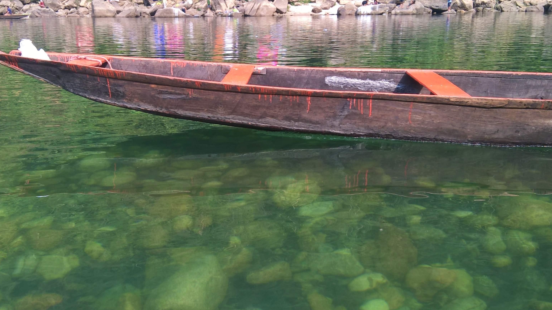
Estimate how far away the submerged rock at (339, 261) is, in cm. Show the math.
Edge pixels: (309, 266), (363, 266)
Real size: about 35.8 cm
Apparent size = 363 - 309 = 54 px
Focal length: about 500 px
Depth = focal length * real size / apparent size = 500 * 35.8 / 54 = 331.5 cm
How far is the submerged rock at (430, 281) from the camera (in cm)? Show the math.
Edge pixels: (405, 277), (456, 277)
Real size: about 32.0 cm
Apparent size = 456 - 405 = 51 px
Depth = focal length * real size / apparent size = 500 * 32.0 / 51 = 313.7 cm
